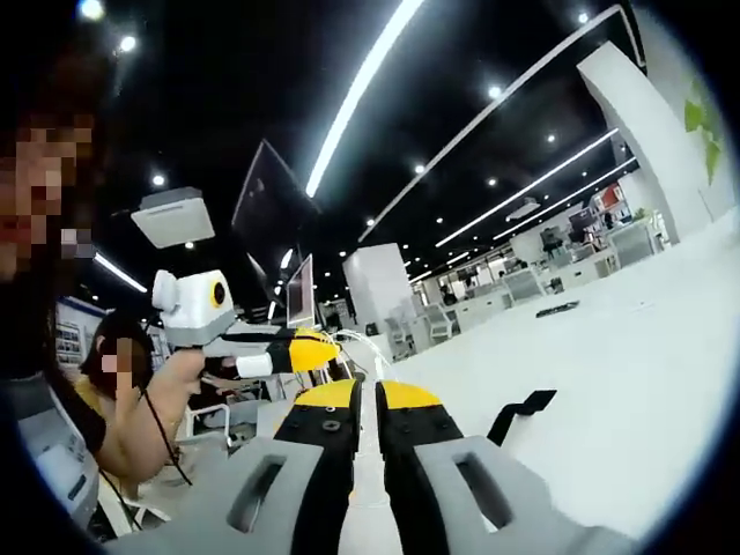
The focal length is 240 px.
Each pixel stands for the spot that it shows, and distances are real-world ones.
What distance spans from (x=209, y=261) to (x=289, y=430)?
5085mm

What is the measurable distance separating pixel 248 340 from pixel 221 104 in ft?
7.92

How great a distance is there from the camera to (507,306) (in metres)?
2.49

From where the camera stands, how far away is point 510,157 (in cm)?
331.3

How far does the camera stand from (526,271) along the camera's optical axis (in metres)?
2.13

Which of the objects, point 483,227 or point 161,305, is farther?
point 483,227

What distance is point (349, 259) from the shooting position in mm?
5685

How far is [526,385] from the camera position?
25.7 cm

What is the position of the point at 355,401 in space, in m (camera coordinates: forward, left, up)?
(0.091, 0.005, -0.051)

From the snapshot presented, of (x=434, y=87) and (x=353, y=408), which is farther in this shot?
(x=434, y=87)

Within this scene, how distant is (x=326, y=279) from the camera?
613.3cm

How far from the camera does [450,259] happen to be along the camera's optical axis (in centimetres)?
561.4

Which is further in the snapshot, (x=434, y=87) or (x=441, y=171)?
(x=441, y=171)

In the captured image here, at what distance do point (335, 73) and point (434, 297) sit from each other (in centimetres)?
483.9

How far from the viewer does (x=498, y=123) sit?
2551mm

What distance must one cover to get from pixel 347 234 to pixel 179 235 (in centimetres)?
324.2

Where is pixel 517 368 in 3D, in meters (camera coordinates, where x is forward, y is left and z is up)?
(0.333, -0.249, -0.153)
